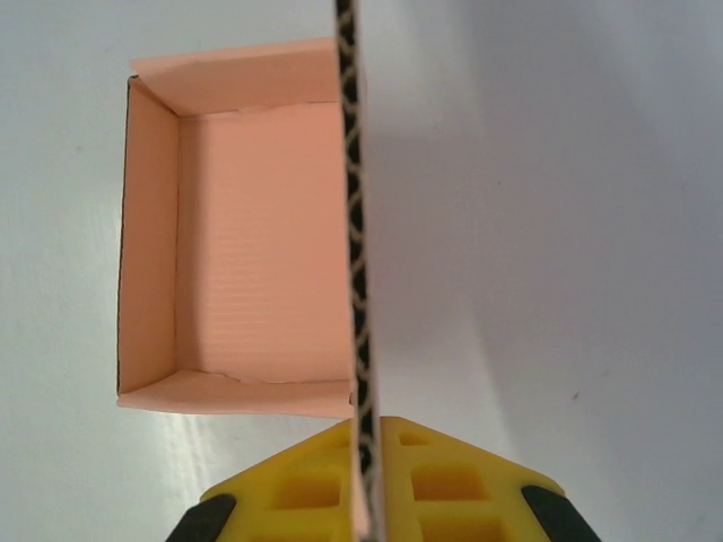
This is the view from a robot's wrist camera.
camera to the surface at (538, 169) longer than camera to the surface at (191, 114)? yes
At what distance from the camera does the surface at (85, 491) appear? 0.238 m
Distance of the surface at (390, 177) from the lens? 0.259 m
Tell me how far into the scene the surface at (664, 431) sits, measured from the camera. 0.229 m
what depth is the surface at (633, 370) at 0.234 m
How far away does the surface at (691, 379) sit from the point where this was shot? 0.232 m
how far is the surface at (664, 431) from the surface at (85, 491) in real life 0.312 m
